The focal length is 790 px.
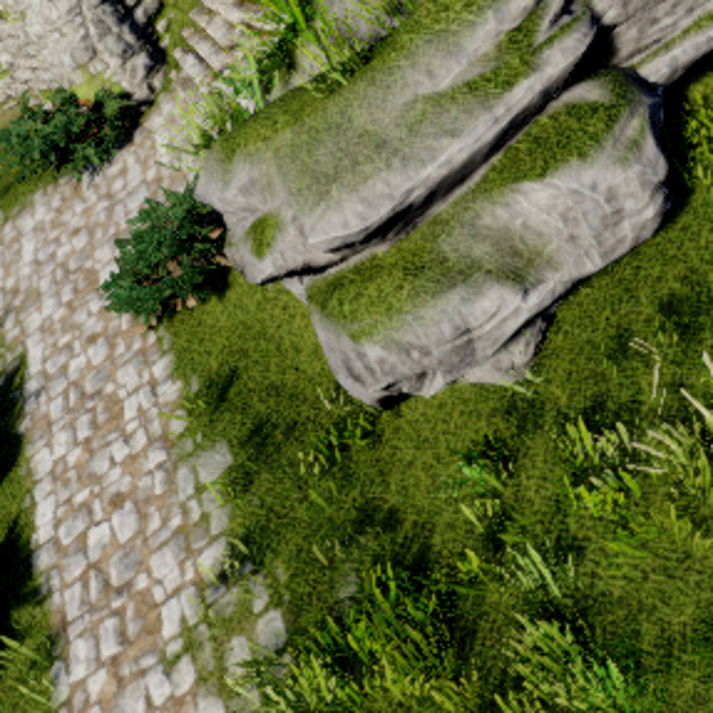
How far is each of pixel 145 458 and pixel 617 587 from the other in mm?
5074

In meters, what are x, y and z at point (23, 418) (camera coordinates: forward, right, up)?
(10.20, -4.11, -0.72)

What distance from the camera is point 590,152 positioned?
583 centimetres

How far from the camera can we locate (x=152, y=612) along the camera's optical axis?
7.41 m

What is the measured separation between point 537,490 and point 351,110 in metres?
3.33

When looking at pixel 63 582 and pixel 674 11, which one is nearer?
pixel 674 11

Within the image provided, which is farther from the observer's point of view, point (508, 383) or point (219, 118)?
point (219, 118)

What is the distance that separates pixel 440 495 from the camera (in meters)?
6.94

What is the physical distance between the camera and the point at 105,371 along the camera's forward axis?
9.89m

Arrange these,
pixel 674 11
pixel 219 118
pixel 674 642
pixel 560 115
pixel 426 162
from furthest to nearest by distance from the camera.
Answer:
pixel 219 118
pixel 674 11
pixel 560 115
pixel 426 162
pixel 674 642

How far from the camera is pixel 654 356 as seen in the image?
233 inches

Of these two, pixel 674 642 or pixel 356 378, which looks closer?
pixel 674 642

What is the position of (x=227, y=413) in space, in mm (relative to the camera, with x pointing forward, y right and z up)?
(8381, -1316, -555)

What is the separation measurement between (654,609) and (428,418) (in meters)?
2.70

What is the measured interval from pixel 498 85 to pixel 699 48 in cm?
229

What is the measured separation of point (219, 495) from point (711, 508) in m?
4.39

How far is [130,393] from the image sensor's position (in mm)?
9393

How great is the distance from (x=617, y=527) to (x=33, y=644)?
5.57 metres

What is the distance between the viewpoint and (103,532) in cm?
832

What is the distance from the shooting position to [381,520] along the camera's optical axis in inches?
278

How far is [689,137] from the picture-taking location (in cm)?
759

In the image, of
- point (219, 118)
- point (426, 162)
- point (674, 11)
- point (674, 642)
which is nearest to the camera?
point (674, 642)

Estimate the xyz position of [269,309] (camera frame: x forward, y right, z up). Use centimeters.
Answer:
(895, -95, 56)
